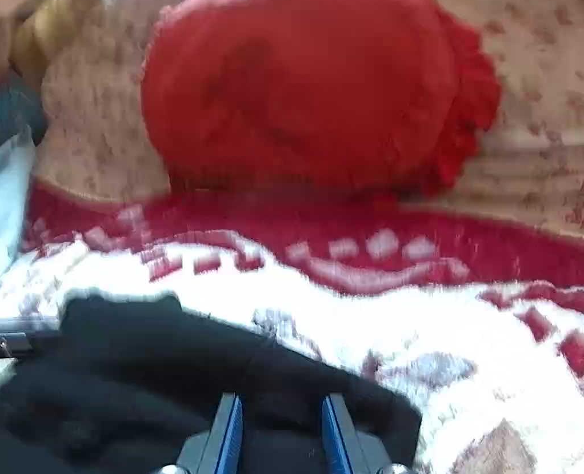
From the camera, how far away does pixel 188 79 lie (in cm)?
36.4

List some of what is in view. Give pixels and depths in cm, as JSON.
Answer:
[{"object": "red cushion", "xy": [302, 79], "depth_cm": 31.8}, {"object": "blanket", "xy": [531, 376], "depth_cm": 12.2}, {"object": "pants", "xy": [114, 404], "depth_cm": 12.1}]

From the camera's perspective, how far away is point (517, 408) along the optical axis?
0.110m

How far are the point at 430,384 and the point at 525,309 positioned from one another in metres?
0.080

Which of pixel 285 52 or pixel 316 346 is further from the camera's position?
pixel 285 52

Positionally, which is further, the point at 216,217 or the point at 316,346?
the point at 216,217

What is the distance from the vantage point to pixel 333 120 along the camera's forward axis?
1.061 ft

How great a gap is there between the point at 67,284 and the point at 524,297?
34.3 centimetres

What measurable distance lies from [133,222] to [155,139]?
0.140 metres

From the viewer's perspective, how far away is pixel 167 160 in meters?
0.430

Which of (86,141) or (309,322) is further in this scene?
(86,141)

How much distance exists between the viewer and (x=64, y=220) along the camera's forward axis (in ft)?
1.536

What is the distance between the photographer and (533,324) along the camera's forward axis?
0.147 meters

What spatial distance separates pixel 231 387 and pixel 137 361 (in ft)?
0.157

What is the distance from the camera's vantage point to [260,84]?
1.096 ft

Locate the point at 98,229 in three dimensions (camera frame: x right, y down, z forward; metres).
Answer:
(-0.198, -0.017, 0.328)

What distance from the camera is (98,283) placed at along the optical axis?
0.830 ft

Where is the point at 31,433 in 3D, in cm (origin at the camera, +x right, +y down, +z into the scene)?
(-12.2, 8.2, 11.1)
